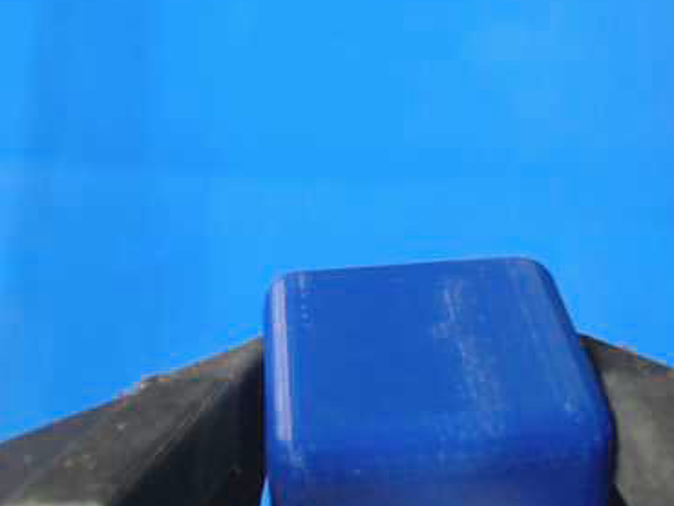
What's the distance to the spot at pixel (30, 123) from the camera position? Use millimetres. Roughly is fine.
552 millimetres.

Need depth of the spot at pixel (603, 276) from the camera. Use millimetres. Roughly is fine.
517 millimetres.

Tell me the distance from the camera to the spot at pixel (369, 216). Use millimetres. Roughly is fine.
531 millimetres.

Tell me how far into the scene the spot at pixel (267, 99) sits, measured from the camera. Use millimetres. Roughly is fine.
566 millimetres.

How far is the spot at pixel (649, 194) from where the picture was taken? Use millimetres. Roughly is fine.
541 millimetres.

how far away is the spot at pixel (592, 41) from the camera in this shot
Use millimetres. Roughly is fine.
590 millimetres.

